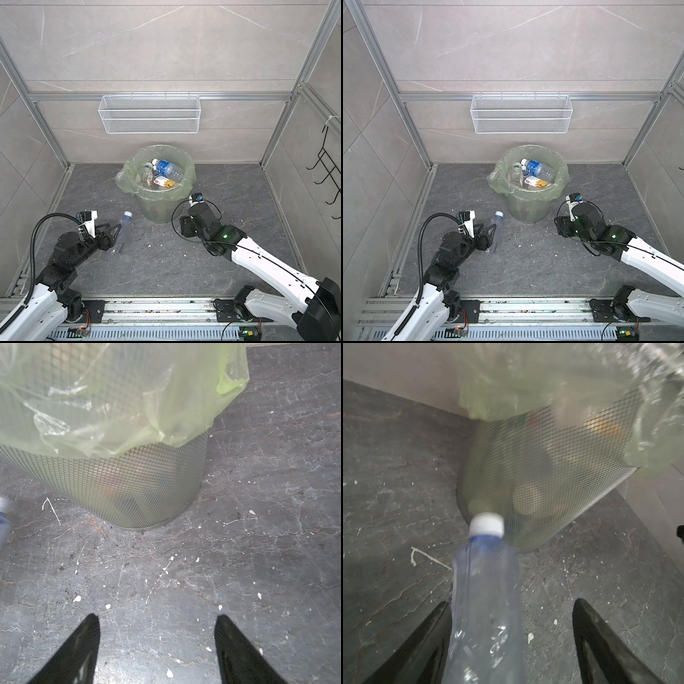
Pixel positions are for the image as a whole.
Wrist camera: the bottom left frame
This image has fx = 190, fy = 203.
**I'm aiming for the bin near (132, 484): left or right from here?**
left

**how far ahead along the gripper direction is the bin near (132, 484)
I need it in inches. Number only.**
4.3

